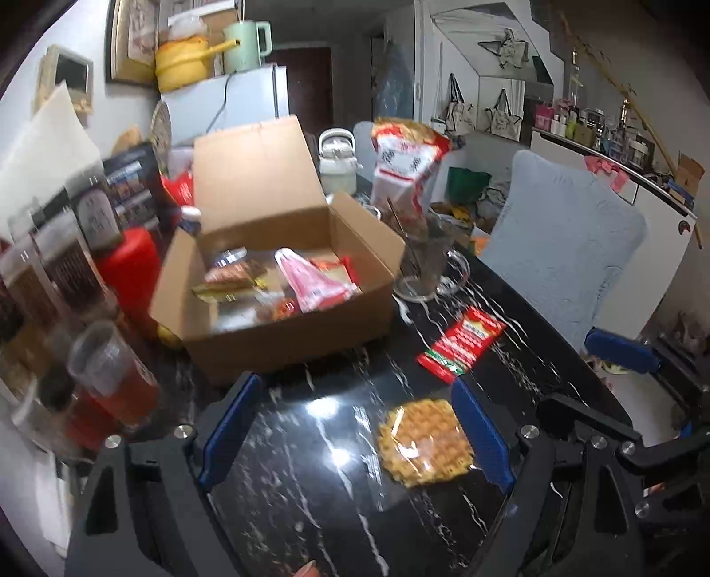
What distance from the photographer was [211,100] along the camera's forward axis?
27.96 inches

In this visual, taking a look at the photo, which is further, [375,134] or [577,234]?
[577,234]

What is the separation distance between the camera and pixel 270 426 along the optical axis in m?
0.248

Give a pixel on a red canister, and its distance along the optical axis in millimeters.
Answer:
(128, 276), 253 millimeters

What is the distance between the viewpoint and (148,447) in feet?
0.198

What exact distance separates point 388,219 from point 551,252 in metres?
0.458

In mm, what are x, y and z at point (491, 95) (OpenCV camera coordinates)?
(1209, -1796, 1656)

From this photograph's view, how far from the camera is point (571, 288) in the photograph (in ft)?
1.715

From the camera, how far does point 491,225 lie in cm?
179.7

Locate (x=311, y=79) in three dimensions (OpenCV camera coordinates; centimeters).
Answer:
(-57.3, -298.4, 275.2)

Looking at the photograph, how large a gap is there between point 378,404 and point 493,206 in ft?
6.610

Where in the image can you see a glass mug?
(427,266)

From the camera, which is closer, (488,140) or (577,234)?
(577,234)

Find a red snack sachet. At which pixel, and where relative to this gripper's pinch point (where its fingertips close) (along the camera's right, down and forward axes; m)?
(462, 345), offset (0.133, 0.020, 0.181)

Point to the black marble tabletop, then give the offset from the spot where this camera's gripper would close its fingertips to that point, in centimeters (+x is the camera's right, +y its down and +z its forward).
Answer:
(309, 479), offset (-4.0, 12.8, 7.8)

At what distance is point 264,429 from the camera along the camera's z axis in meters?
0.246

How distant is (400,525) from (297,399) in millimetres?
168

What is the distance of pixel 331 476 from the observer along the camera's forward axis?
0.693 feet

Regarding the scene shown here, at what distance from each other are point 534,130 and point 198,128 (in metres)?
1.835

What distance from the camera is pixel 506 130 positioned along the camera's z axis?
1829mm

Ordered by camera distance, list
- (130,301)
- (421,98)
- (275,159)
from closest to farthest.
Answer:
1. (130,301)
2. (275,159)
3. (421,98)
